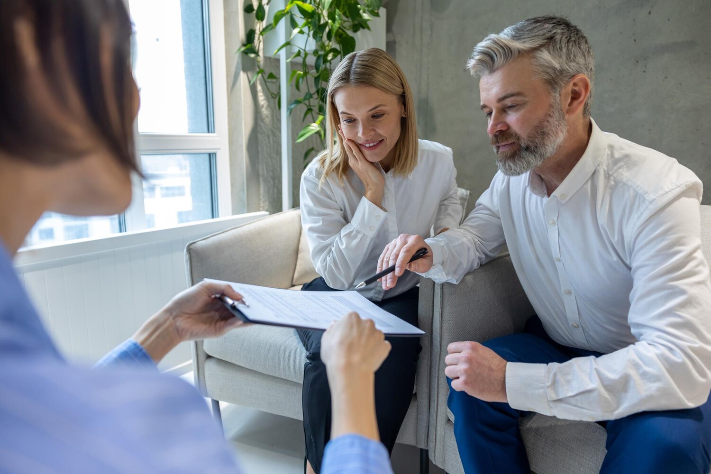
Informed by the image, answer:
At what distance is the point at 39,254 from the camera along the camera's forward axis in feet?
5.55

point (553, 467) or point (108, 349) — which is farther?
point (108, 349)

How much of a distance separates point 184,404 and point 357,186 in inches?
52.9

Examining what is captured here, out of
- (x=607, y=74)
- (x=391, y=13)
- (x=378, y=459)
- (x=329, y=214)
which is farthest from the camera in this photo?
(x=391, y=13)

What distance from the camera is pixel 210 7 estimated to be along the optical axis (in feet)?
7.68

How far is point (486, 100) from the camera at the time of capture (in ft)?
4.14

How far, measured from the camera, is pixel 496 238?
1515 mm

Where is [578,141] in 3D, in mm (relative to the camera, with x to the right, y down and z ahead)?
(538, -232, 1249)

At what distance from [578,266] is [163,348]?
93 centimetres

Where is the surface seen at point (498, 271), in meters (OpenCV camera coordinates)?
(0.40, 0.10, 1.45)

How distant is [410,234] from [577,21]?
1.55 metres

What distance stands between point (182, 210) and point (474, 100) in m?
1.61

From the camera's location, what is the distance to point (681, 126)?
228 cm

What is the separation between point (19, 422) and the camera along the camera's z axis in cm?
28

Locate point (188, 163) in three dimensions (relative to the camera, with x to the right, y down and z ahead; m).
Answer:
(-0.77, -0.34, 2.38)

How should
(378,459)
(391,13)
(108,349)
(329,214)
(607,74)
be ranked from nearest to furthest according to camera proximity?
(378,459) < (329,214) < (108,349) < (607,74) < (391,13)

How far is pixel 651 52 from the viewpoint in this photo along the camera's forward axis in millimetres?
2293

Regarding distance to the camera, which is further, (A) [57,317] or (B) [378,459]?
(A) [57,317]

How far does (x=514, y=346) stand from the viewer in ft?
4.18

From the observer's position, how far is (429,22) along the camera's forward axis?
2848 millimetres

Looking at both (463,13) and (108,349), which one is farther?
(463,13)

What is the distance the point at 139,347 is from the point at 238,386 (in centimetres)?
98

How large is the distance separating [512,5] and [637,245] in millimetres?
1938
